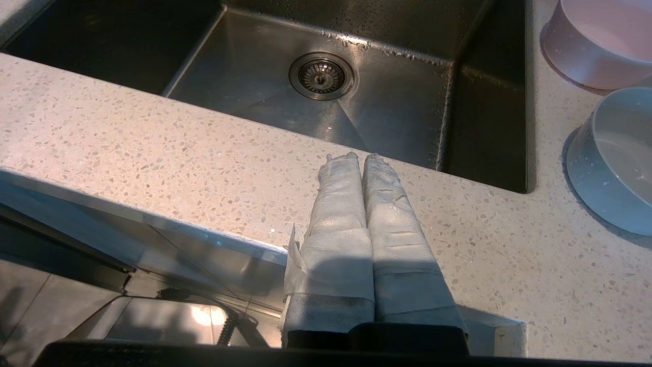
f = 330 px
Which of the grey bowl at (625, 130) and the drain at (320, 72) is at the front, depth-wise?
Answer: the grey bowl
The drain at (320, 72) — how wide is it in reality?
Answer: about 4.6 inches
From where this photo was taken, how far away is the pink bowl at (598, 29)?
Answer: about 13.7 inches
